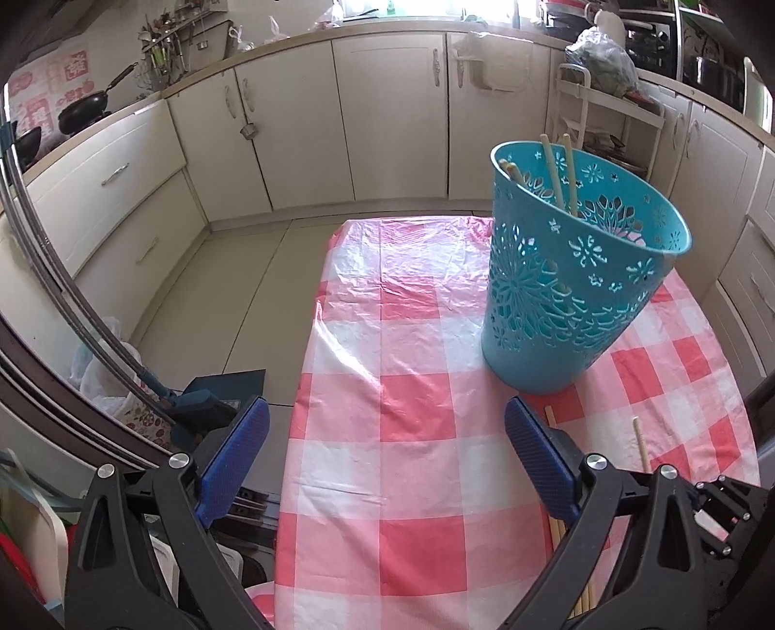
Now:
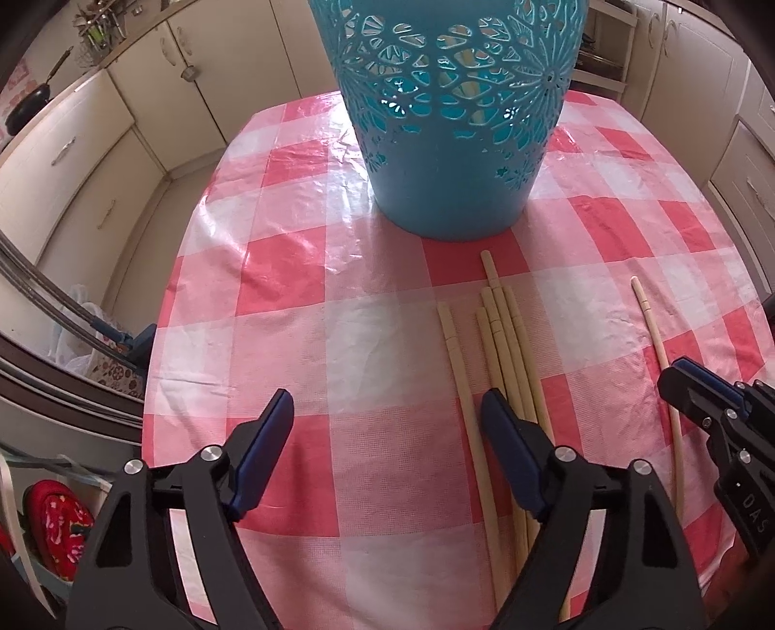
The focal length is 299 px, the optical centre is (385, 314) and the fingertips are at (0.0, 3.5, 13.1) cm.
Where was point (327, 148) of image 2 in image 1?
[434, 289]
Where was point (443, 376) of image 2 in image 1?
[532, 489]
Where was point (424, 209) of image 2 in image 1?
[529, 377]
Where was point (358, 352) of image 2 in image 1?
[481, 474]
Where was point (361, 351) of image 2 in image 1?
[483, 474]
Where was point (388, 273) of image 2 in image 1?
[498, 418]
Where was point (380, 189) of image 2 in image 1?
[498, 356]
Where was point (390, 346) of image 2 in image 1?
[501, 470]
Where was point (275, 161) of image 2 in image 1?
[388, 292]
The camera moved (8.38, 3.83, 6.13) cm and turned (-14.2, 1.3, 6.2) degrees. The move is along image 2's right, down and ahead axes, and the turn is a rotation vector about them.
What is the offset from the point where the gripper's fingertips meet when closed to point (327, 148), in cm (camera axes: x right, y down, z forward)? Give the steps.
Match in image 1: (434, 289)
Lens distortion: too large to triangulate
Depth ≈ 21.8 cm
Right of the camera ≈ -4.9 cm
Down from the camera ≈ -13.9 cm
Offset = (right, down, depth) - fingertips = (-4.9, -13.9, 21.8) - (0.0, 3.5, 13.1) = (-4.9, -17.4, 8.7) cm
Between the fingers? no
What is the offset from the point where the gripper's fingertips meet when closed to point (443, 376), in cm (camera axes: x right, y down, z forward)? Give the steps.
Match in image 1: (532, 489)
Lens distortion: too large to triangulate
Depth ≈ 12.8 cm
Right of the camera = (x - centre x) × depth / focal length = (443 - 385) × 12.8 / 299 = 2.5 cm
Down from the camera = (y - centre y) × depth / focal length = (376 - 314) × 12.8 / 299 = 2.7 cm
Offset = (right, down, depth) - fingertips = (2.5, 2.7, 12.8) - (0.0, 3.5, 13.1) = (2.5, -0.8, -0.3) cm
Between the fingers? maybe
